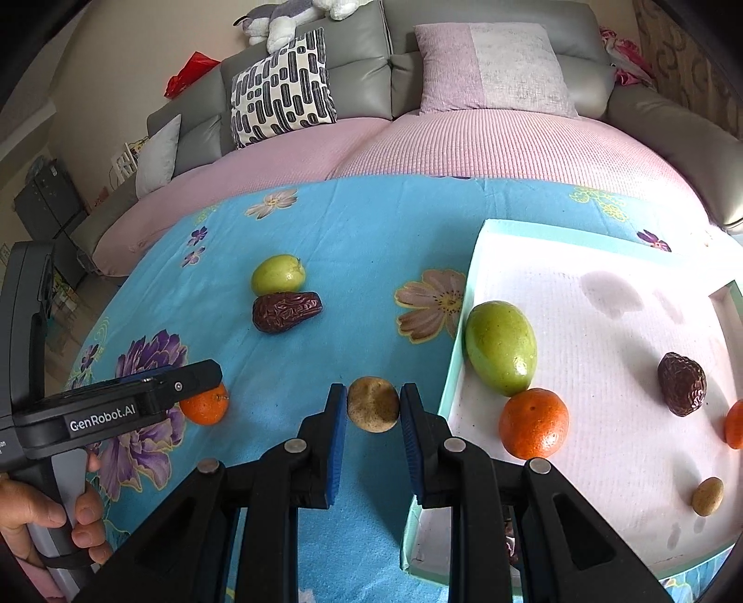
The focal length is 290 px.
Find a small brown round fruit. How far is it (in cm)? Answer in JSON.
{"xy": [373, 405], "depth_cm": 11.4}
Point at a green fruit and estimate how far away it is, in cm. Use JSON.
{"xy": [500, 346], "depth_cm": 13.0}
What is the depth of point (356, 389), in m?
0.12
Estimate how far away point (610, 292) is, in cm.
16.0
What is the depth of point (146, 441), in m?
0.17
